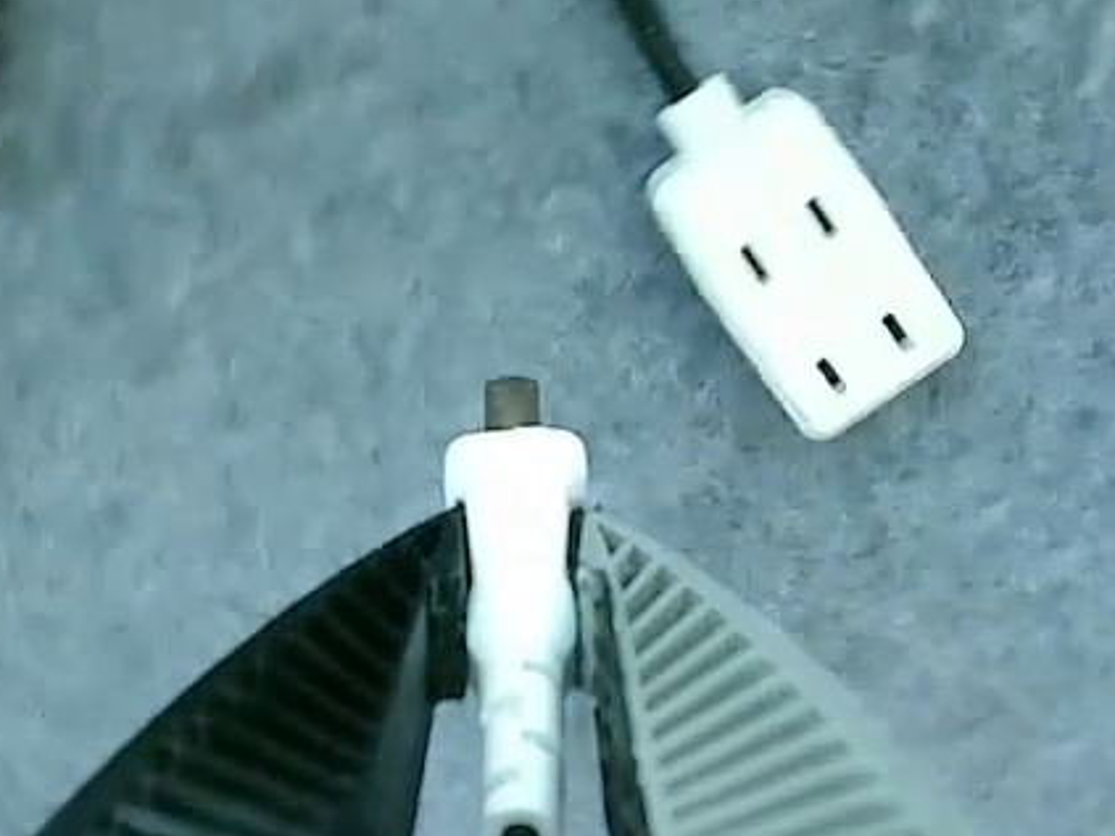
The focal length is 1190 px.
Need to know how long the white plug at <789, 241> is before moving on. I make the white plug at <789, 241> about 2.2 in.
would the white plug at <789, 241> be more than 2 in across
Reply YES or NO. NO
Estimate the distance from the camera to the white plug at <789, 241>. 6.9 in, roughly.
